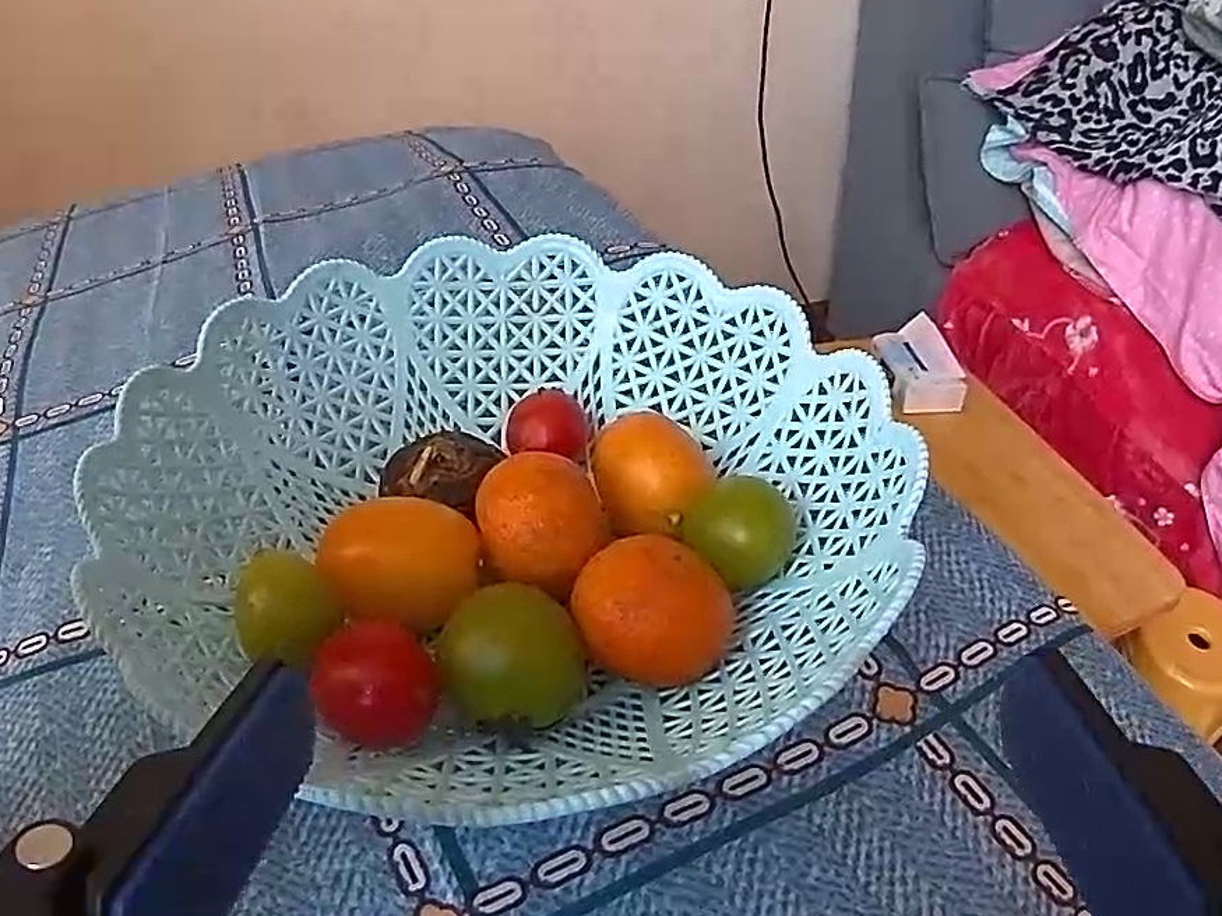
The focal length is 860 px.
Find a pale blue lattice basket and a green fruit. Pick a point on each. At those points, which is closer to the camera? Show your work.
Pale blue lattice basket: pixel (233, 455), depth ≈ 23.8 cm
Green fruit: pixel (513, 663), depth ≈ 18.3 cm
Depths: 18.3 < 23.8
Closer: green fruit
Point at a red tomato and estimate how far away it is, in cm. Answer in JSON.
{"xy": [373, 689], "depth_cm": 17.4}
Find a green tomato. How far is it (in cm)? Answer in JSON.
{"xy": [281, 613], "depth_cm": 18.3}
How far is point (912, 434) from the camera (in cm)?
21.2
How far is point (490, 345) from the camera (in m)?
0.298
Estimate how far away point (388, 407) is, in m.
0.282
